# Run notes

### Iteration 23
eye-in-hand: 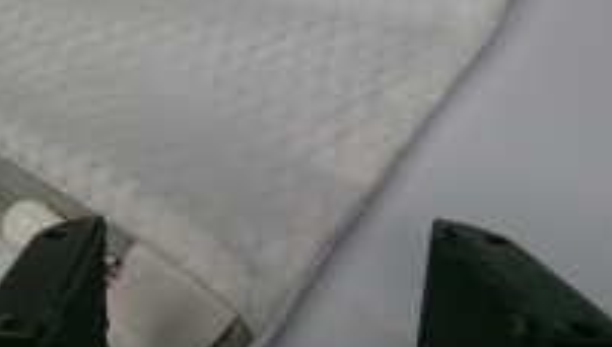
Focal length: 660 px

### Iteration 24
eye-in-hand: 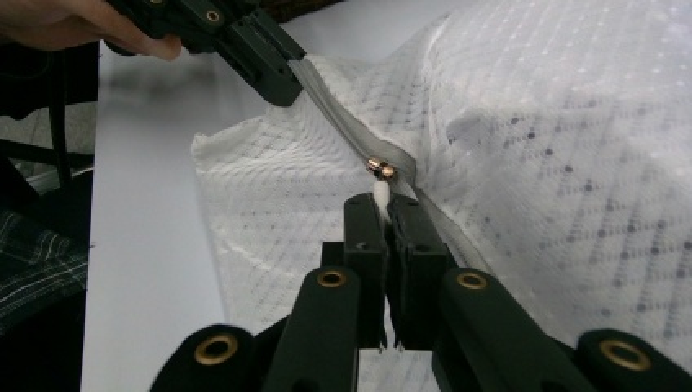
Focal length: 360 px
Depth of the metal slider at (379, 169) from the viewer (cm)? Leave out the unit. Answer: 12.1
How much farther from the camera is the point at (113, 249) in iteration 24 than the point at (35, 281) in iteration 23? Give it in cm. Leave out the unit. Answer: 12.0
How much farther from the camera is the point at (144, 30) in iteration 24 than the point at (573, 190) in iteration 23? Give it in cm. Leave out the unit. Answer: 2.4
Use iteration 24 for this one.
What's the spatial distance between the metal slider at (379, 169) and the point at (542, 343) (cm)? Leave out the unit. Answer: 7.8
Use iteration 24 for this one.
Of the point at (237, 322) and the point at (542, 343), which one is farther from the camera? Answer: point at (237, 322)
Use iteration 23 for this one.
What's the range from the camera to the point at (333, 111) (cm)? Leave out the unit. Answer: 14.8
